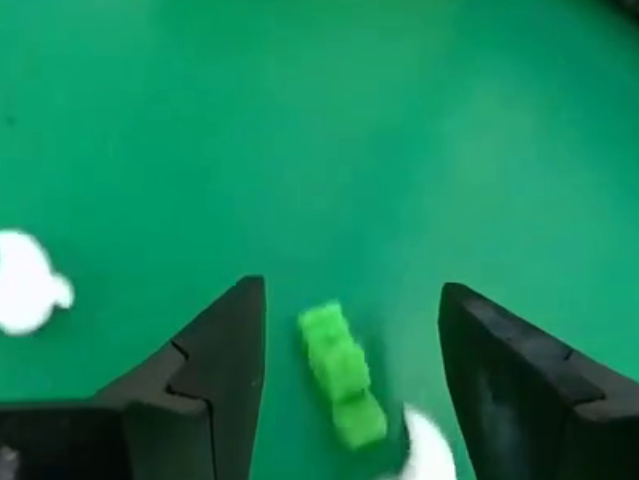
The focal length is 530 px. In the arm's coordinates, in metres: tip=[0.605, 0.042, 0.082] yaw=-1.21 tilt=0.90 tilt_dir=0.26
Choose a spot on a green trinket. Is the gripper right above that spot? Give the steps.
Green trinket: pixel (339, 373)
Spot straight below the gripper: (329, 353)
Error right in the picture ≈ 0.002 m
Error up in the picture ≈ -0.005 m
Picture right, in the arm's axes = (cos(yaw), sin(yaw)) = (cos(-1.21), sin(-1.21)) = (0.353, -0.936)
Picture up, in the arm's axes = (-sin(yaw), cos(yaw)) = (0.936, 0.353)
Move = error right × picture right + error up × picture up = 0.002 × (0.353, -0.936) + (-0.005) × (0.936, 0.353) = (-0.004, -0.004) m
Target = tip + move = (0.605, 0.042) + (-0.004, -0.004) = (0.601, 0.038) m
Distance to move = √((-0.004)² + (-0.004)²) = 0.006 m
Lined up (within 0.02 m)? 0.006 < 0.02, so yes
